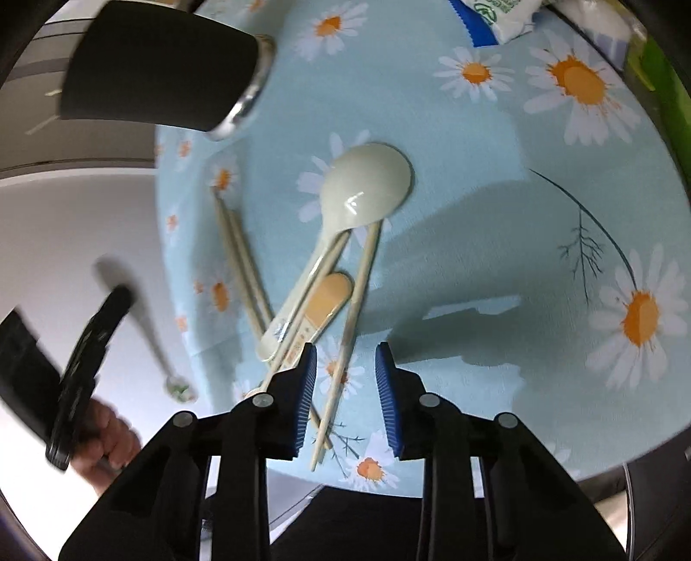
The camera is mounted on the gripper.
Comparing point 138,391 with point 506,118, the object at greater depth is point 138,391.
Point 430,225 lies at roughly 110 millimetres from the camera.
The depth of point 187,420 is 66 millimetres.
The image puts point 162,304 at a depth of 1191 millimetres.
